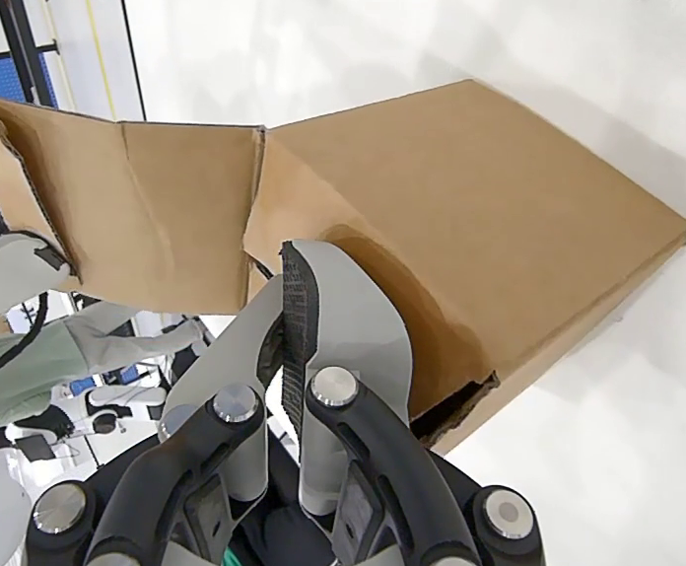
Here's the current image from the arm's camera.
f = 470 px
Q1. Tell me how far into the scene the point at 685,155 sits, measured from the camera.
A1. Approx. 11 centimeters.

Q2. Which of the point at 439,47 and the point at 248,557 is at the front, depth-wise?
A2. The point at 439,47.

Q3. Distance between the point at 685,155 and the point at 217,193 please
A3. Approx. 12 centimeters.

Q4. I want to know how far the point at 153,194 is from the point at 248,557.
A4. Approx. 126 centimeters.

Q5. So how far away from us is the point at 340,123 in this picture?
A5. Approx. 12 centimeters.

